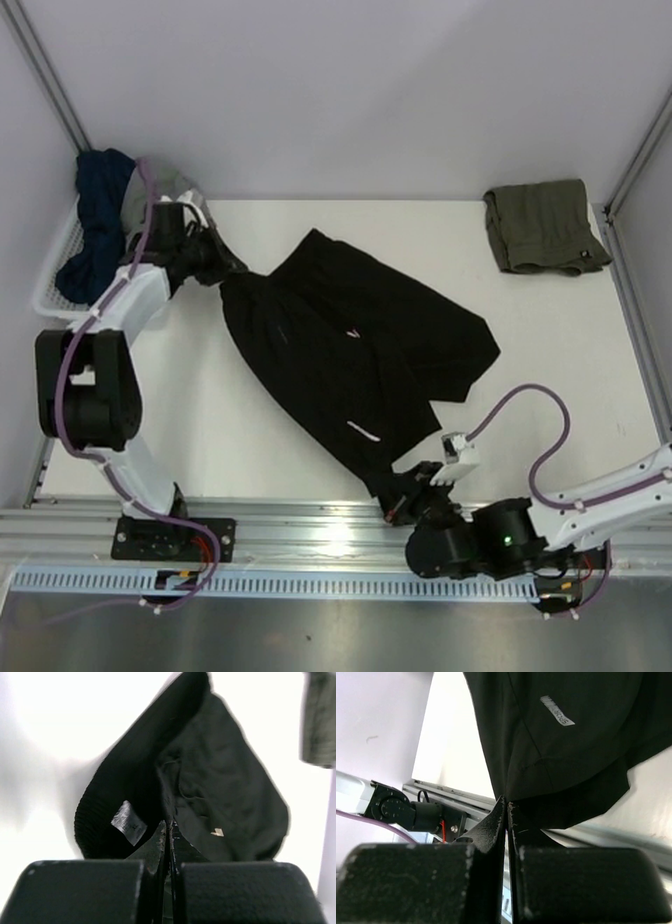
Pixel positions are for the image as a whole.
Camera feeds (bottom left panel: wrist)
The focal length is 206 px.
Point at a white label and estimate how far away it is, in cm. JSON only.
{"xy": [129, 823], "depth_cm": 27.1}
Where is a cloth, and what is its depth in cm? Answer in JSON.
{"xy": [225, 792], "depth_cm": 37.9}
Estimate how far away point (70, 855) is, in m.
0.244
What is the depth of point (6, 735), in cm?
19.9
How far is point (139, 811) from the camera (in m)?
0.279
